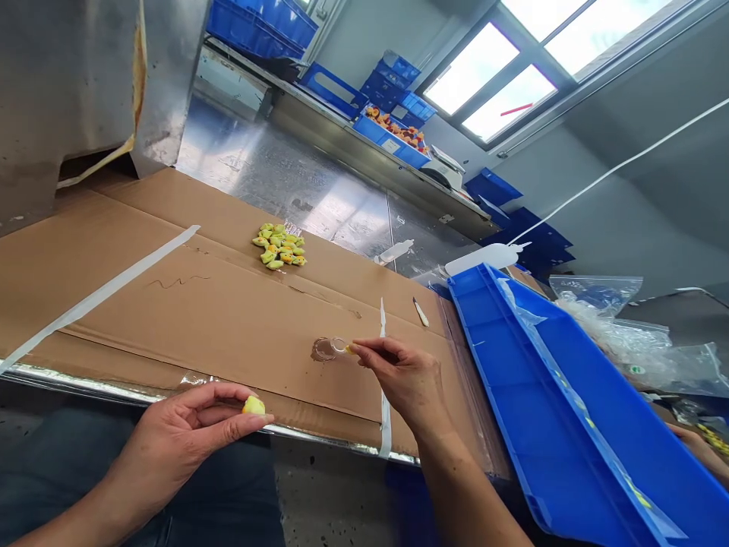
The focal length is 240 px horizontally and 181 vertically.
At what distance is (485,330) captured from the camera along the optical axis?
0.61 metres

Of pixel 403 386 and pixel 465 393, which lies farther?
pixel 465 393

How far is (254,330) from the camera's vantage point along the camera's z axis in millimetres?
270

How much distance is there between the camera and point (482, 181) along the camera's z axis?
10.744 feet

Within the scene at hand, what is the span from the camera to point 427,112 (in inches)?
92.43

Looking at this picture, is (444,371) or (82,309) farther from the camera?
(444,371)

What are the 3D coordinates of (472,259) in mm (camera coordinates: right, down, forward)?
(314, -57, 854)

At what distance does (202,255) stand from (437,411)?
35.3 cm

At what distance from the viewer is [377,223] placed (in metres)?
0.76

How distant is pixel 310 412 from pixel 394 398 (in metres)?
0.10

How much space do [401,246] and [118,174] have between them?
1.864 feet

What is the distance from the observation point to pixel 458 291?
72.4cm

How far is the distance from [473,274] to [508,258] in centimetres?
16.0

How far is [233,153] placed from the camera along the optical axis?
1113mm

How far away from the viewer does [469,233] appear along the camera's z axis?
5.106ft

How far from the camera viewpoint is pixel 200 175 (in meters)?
0.40

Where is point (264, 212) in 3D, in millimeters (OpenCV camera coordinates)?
(-209, -170, 456)

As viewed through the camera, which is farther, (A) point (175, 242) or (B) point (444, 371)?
(B) point (444, 371)

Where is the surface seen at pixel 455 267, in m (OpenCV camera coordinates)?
(0.270, -0.026, 0.862)

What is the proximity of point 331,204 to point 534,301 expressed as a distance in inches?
28.38

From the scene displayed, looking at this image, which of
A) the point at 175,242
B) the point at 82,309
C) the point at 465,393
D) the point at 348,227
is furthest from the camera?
the point at 348,227

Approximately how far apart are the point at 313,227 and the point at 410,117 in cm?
249.9

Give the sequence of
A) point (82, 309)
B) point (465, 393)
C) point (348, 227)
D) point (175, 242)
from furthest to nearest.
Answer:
point (348, 227) > point (465, 393) > point (175, 242) > point (82, 309)
